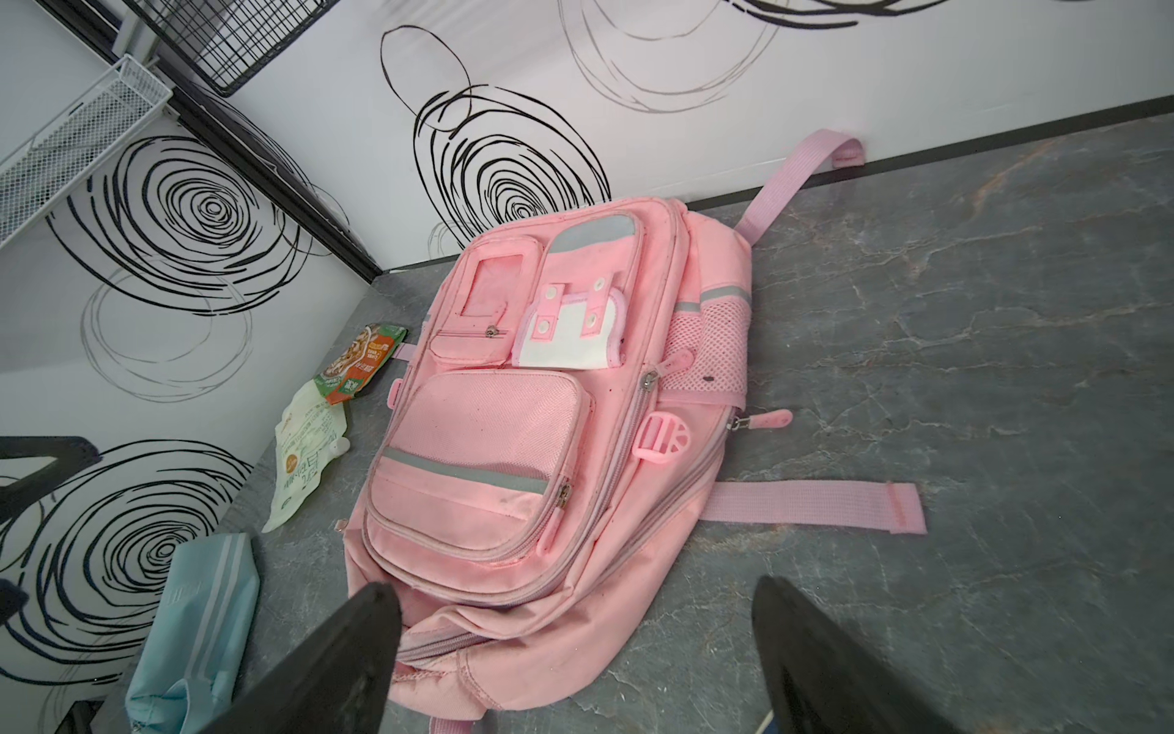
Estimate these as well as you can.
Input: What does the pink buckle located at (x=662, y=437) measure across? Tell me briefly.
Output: Maybe 1.4 in.
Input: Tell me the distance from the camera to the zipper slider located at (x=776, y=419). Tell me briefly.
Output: It's about 11.1 in away.
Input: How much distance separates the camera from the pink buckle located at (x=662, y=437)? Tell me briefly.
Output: Its depth is about 10.9 in.
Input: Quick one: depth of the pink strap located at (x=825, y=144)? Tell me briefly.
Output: 13.8 in, roughly.
